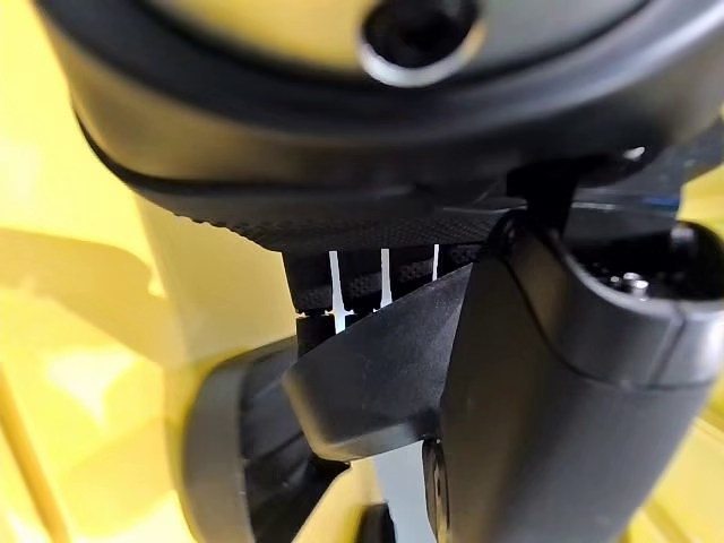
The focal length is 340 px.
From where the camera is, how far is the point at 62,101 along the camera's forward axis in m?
0.16

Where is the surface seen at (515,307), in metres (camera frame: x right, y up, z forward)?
(0.029, -0.004, 0.072)

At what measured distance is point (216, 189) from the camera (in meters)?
0.07

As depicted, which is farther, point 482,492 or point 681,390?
point 482,492

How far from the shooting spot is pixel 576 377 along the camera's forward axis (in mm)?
65

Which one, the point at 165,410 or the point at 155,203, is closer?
the point at 155,203

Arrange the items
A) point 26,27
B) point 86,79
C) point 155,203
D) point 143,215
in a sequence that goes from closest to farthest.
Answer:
1. point 86,79
2. point 155,203
3. point 26,27
4. point 143,215

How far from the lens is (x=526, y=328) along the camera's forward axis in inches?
2.76

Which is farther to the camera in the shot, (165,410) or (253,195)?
(165,410)

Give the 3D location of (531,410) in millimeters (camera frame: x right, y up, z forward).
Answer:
(31, -26, 72)

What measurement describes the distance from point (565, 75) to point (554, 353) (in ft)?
0.15

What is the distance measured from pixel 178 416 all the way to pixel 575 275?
0.737 ft

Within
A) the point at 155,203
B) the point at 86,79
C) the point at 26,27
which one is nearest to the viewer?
the point at 86,79

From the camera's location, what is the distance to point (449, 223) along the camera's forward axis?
0.08 metres

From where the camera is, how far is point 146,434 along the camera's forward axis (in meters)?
0.18

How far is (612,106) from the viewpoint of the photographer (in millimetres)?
50

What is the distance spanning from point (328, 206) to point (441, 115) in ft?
0.09

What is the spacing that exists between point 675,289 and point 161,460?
0.24m

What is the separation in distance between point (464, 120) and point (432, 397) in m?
0.08

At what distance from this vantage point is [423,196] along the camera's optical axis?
0.217ft

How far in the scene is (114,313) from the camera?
0.17m

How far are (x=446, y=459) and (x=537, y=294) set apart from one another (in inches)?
2.35

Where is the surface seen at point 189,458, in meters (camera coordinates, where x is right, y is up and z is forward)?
(-0.109, -0.098, 0.197)
